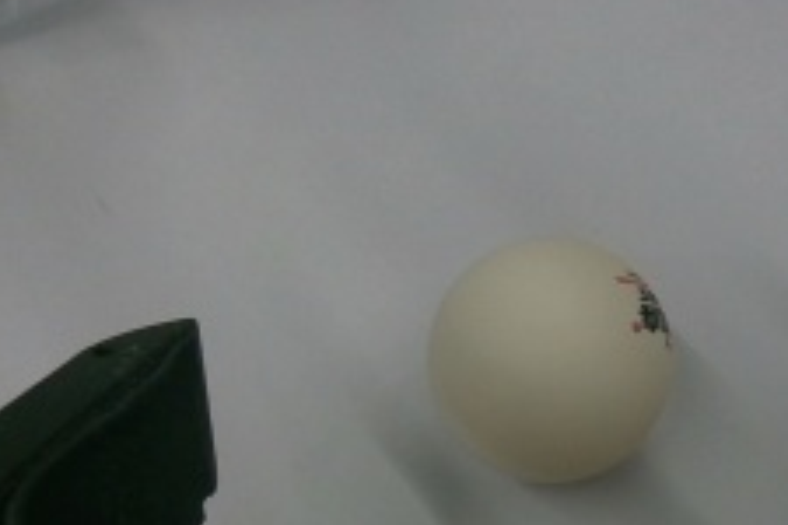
Operator: How much is the width of the ball?
Robot: About 3.9 cm
